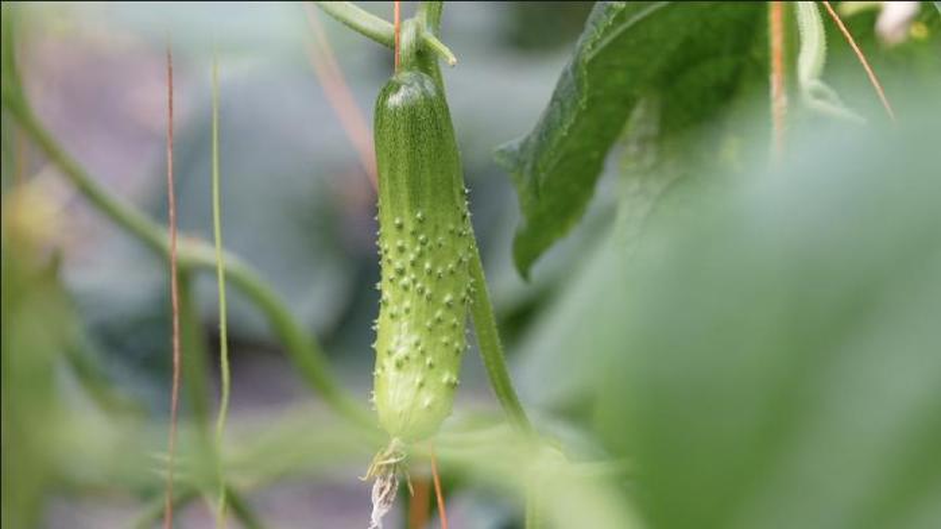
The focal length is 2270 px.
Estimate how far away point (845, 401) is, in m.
0.386
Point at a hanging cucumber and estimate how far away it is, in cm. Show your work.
Pixel: (415, 269)
Opposite edges: (375, 524), (423, 74)
Span in the image = sqrt((423 - 375)^2 + (524 - 74)^2) = 453 px
True span: about 12.3 cm
Depth = focal length * true span / span in the image = 2270 * 12.3 / 453 = 61.6 cm
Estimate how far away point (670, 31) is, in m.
0.781
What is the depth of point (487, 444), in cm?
79.0
